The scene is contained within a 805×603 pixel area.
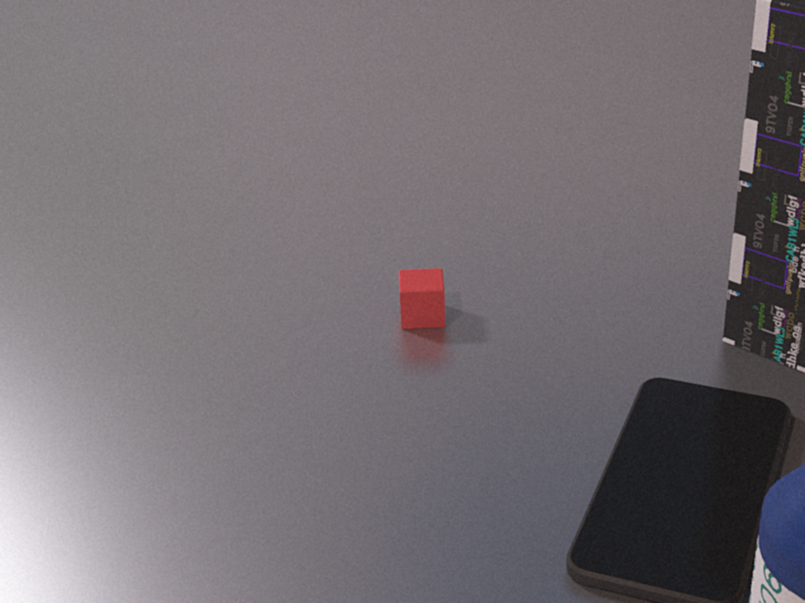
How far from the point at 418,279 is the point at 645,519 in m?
0.21

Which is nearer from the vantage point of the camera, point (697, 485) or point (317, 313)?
point (697, 485)

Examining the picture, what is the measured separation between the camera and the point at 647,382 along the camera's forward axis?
2.281 ft

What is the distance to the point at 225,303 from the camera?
31.22 inches

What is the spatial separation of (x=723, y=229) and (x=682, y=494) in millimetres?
272

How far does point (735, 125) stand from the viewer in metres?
0.98

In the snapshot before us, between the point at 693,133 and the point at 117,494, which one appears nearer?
the point at 117,494

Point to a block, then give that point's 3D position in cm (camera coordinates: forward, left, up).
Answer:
[422, 298], at (75.2, -1.1, 0.2)

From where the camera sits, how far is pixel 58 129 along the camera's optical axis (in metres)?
1.02

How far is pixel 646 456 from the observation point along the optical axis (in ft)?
2.11

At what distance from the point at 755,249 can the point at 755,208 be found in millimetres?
23

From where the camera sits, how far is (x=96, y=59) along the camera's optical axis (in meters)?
1.14

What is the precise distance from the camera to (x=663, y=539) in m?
0.59

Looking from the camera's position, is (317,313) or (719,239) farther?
(719,239)

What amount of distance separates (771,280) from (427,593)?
0.25 metres

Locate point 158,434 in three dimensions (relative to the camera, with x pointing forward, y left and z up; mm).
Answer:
(687, 122, -67)

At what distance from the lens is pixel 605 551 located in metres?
0.59

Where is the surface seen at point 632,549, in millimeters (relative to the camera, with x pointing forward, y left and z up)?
(589, -99, -107)
